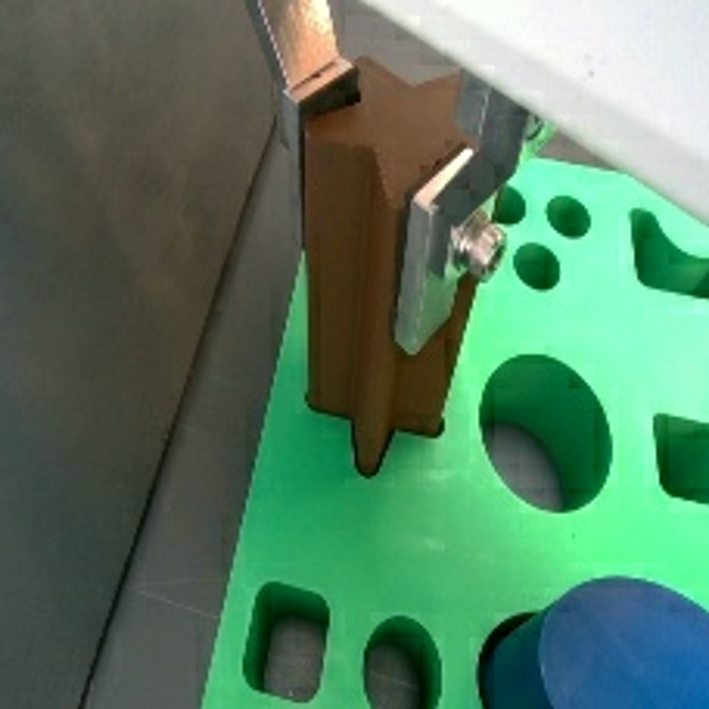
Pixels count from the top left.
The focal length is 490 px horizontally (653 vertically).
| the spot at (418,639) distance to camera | 17.4 cm |
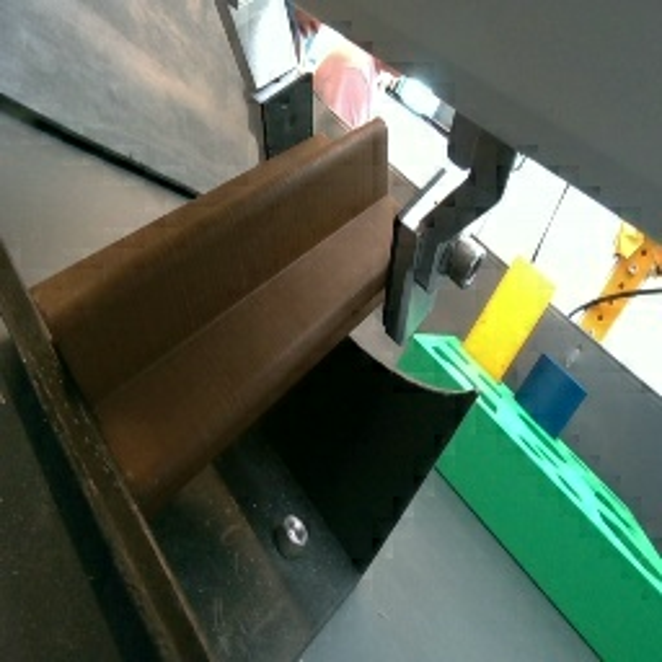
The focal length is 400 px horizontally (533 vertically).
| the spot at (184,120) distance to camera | 37.6 cm |
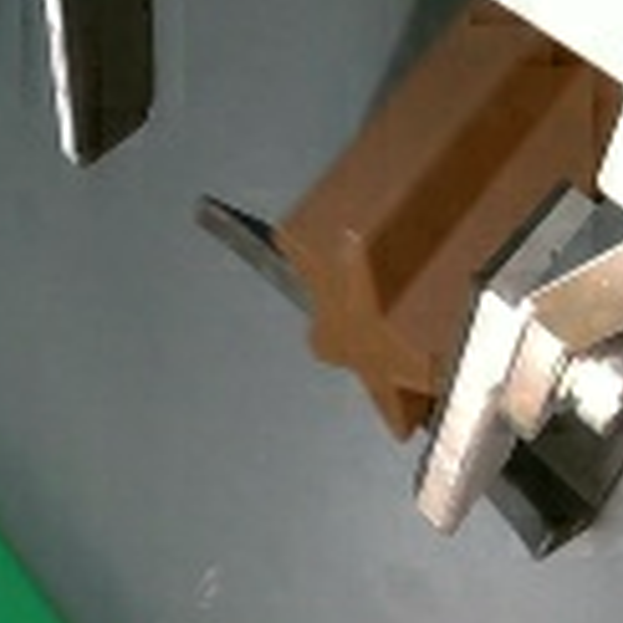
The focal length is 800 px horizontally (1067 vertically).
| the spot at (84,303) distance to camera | 35.2 cm |
